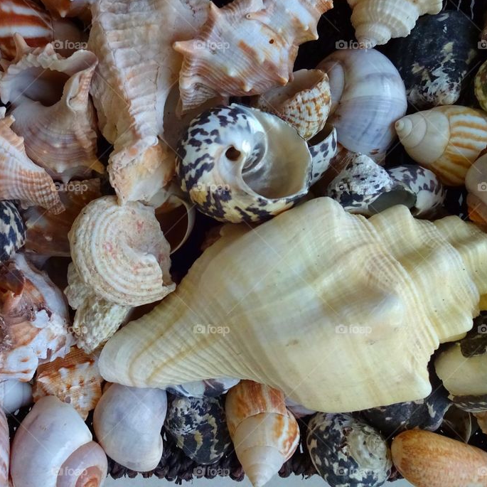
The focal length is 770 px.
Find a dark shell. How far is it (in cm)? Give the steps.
Position in the image: (436, 58)
Endpoints: (413, 105), (458, 11)
Span in pixels = √((458 − 413)² + (105 − 11)²) = 104 px
Physical span ≈ 4.4 cm
Distance = focal length × physical span ÷ span in pixels = 770 × 4.4 ÷ 104 = 32.6 cm
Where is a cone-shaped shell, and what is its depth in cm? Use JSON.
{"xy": [447, 139], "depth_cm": 31.8}
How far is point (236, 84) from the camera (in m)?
0.29
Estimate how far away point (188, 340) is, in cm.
30.9
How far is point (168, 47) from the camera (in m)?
0.29
